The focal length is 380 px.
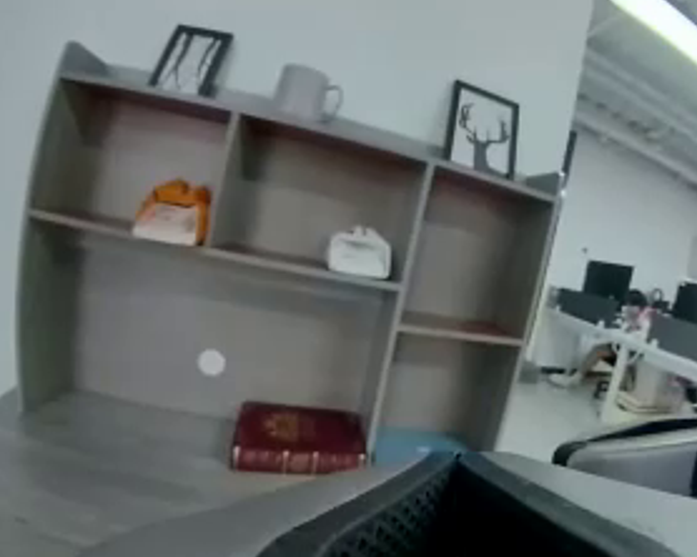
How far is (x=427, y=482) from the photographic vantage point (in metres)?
0.09

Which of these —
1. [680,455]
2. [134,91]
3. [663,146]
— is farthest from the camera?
[663,146]

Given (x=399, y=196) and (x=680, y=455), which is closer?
(x=680, y=455)

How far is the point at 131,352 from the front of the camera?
0.71 meters

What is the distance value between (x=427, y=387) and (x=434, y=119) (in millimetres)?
557

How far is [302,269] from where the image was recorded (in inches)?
23.14

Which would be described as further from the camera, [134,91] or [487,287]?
[487,287]

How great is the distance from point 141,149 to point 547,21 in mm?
886

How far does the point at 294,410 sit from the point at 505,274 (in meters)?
0.51

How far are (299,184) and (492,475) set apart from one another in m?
0.66

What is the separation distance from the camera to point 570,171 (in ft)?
10.64

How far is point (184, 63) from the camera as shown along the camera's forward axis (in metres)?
0.62

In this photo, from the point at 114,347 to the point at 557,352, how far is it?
3.93m

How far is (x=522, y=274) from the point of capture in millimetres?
677

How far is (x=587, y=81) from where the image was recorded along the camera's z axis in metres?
2.59

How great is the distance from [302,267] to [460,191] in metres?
0.36

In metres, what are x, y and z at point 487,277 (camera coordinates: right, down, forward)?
(0.289, -0.002, 0.754)

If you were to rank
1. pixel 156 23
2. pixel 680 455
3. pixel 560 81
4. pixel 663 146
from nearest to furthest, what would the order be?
pixel 680 455
pixel 156 23
pixel 560 81
pixel 663 146

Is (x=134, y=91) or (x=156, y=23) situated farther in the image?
(x=156, y=23)

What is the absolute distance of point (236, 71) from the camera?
65.4 centimetres

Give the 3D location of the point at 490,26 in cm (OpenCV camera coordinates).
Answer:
(27.5, -54.2, 67.2)

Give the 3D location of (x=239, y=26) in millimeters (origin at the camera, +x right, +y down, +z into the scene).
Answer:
(-222, -461, 641)

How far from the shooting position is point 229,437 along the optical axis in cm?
68.4
